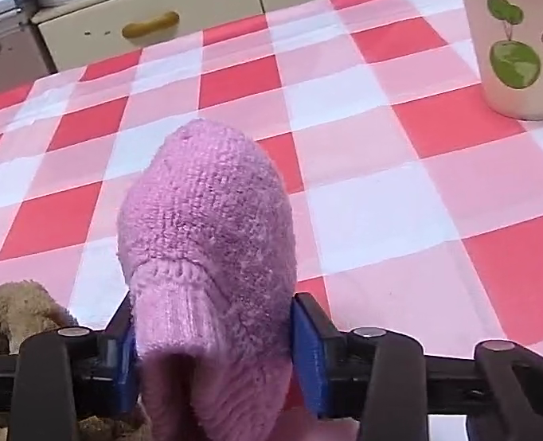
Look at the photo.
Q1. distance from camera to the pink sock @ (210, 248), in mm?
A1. roughly 108 mm

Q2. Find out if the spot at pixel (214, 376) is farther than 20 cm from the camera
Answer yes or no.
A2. no

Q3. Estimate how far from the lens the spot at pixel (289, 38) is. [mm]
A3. roughly 402 mm

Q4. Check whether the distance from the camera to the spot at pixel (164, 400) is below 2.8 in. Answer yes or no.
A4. no

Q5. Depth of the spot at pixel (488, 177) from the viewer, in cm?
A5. roughly 23.4 cm

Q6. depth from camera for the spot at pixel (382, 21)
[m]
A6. roughly 0.387 m

